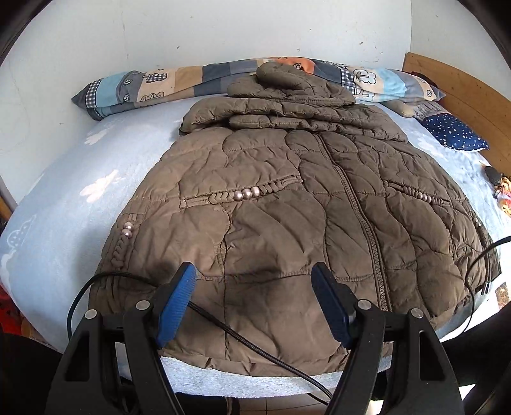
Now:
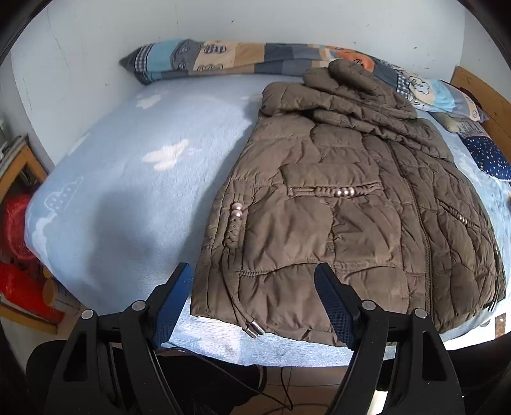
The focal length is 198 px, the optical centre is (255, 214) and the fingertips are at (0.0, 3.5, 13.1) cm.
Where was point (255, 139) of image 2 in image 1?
[164, 158]
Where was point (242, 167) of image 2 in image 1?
[141, 187]
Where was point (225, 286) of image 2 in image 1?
[110, 304]
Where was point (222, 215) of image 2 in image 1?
[113, 236]
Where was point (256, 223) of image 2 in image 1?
[139, 240]
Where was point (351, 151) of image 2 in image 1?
[265, 150]
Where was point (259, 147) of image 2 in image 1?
[161, 164]
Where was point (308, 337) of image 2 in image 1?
[211, 365]
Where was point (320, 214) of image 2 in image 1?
[208, 222]
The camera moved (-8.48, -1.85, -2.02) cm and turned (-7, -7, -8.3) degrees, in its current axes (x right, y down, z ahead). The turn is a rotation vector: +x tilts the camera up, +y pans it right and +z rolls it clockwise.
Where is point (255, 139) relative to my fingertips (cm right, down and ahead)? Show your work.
In image 1: (164, 158)
Lens distortion: too large to triangulate
Estimated depth ≈ 27.4 cm
Right of the camera ≈ 0.0 cm
Down from the camera ≈ -10.9 cm
From the fingertips = (right, down, depth) - fingertips = (0.0, -10.9, 27.4) - (0.0, 3.5, 13.1) = (0.0, -14.4, 14.3) cm
Between the fingers? no
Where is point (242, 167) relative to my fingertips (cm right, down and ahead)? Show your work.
In image 1: (141, 187)
Lens distortion: too large to triangulate
Estimated depth ≈ 23.2 cm
Right of the camera = (x - centre x) * depth / focal length = (242 - 255) * 23.2 / 198 = -1.5 cm
Down from the camera = (y - centre y) * depth / focal length = (167 - 214) * 23.2 / 198 = -5.5 cm
From the fingertips = (right, down, depth) - fingertips = (-1.5, -5.5, 23.2) - (0.0, 3.5, 13.1) = (-1.5, -9.0, 10.1) cm
Between the fingers? no
